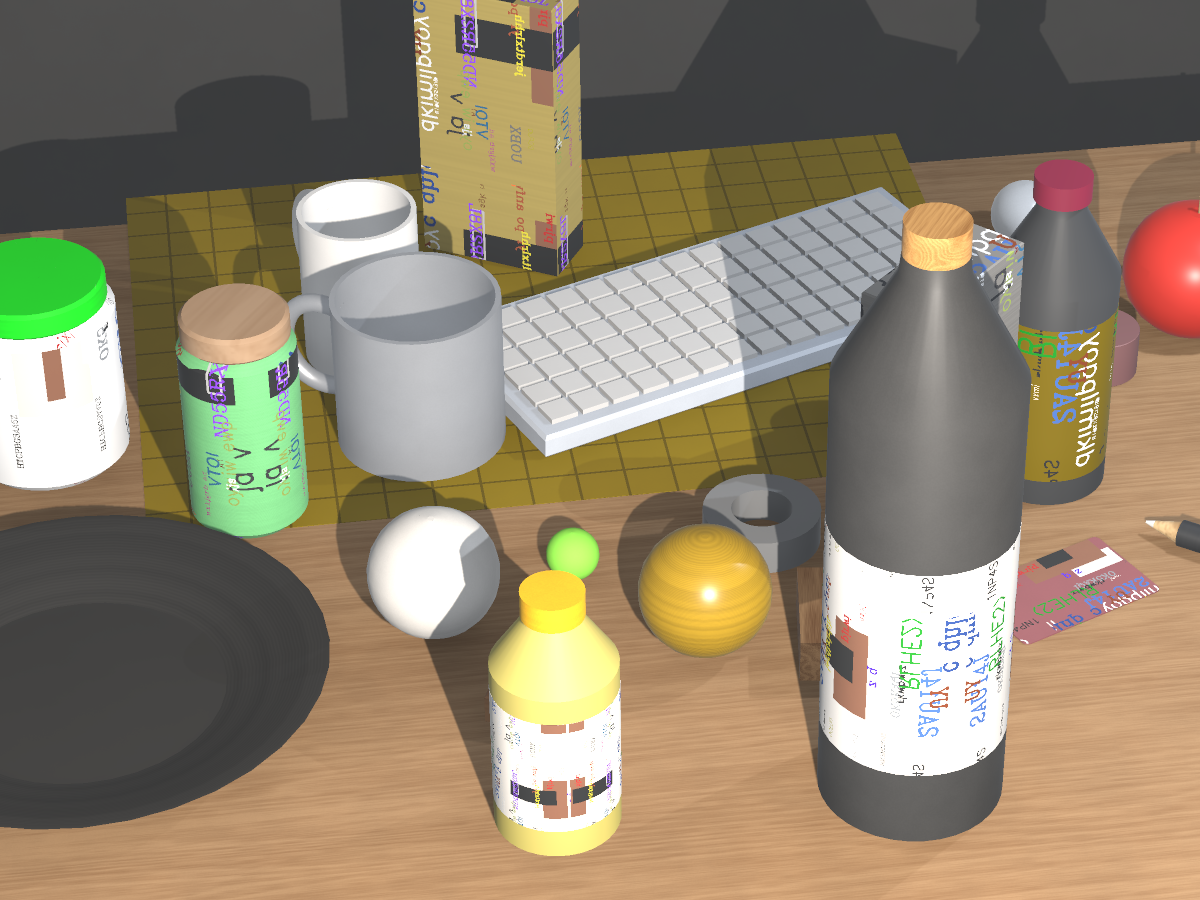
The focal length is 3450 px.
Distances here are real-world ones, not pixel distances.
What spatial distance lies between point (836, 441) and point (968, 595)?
3.63 inches

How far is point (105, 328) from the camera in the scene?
181.0cm

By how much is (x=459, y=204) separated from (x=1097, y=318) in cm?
42.6

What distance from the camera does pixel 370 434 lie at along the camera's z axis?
1.84m

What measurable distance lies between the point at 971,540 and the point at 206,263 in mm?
667

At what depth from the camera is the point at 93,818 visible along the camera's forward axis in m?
1.60

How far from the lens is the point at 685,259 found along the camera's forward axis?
1993 millimetres

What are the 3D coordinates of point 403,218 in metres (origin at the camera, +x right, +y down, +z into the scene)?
(-0.109, -0.129, 1.923)

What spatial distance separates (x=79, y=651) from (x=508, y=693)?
0.28m

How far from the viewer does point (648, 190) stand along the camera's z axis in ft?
6.86

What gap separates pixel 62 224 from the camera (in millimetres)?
2404

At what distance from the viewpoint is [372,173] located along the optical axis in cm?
241.2

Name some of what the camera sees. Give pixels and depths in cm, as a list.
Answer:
- bottle [1066, 334]: 175.9 cm
- jar [242, 410]: 175.2 cm

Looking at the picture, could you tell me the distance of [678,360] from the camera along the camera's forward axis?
6.257 feet

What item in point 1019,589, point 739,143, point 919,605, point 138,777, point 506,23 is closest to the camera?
point 919,605

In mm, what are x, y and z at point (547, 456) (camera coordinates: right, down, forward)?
(-28, 4, 1862)

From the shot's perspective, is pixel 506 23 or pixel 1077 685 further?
pixel 506 23

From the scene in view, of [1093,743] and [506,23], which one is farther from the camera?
[506,23]
